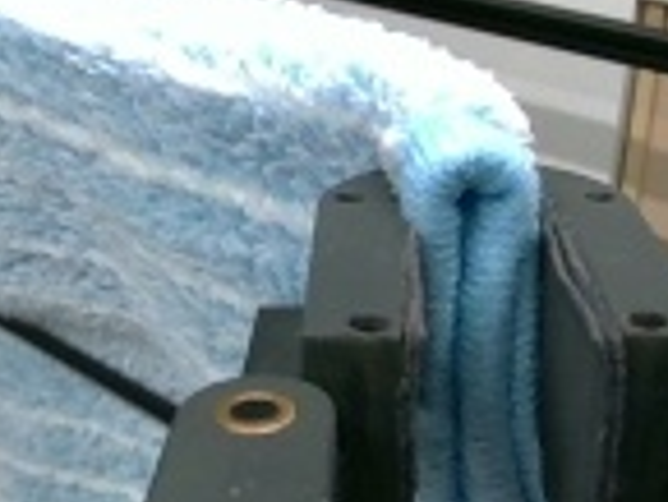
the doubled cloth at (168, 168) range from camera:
5.0 inches
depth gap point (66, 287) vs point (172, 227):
1.5 inches
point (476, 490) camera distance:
3.7 inches
